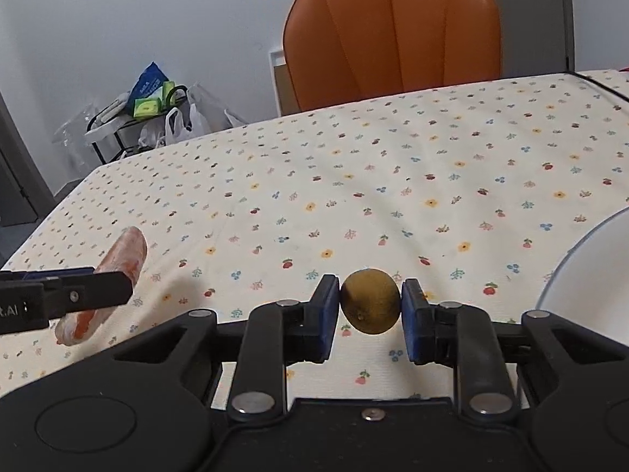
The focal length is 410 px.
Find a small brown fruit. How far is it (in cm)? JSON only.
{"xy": [369, 292], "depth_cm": 12.7}
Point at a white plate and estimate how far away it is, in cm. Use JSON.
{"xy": [620, 283], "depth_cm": 15.6}
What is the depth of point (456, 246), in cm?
23.3
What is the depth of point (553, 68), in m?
1.729
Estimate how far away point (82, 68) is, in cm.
181.8
